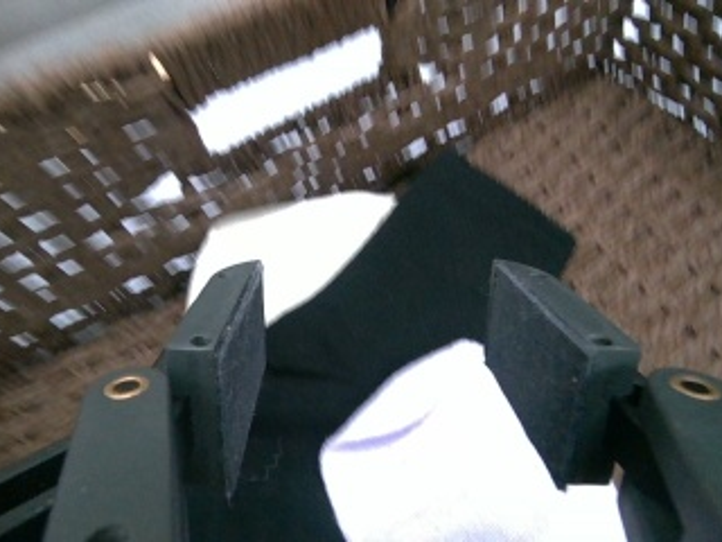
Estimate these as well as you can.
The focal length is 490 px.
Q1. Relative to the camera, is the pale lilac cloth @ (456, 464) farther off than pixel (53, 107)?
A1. Yes.

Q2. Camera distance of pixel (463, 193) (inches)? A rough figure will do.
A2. About 8 in.

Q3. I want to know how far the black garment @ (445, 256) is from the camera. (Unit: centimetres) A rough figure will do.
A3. About 20 cm.

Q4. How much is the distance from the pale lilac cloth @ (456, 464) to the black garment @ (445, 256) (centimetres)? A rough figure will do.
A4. About 8 cm.

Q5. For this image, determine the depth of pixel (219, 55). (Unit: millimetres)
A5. About 149 mm.

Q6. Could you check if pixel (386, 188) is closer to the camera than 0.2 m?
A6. No.

